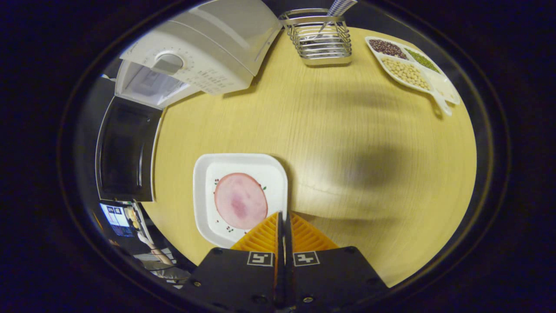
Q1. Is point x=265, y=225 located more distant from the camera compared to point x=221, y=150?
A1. no

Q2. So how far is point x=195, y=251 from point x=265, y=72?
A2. approx. 43.7 centimetres

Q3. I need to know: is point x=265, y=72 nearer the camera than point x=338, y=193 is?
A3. no

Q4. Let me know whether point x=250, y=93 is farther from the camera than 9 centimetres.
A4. yes

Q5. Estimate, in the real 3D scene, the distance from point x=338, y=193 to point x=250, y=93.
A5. approx. 19.1 centimetres

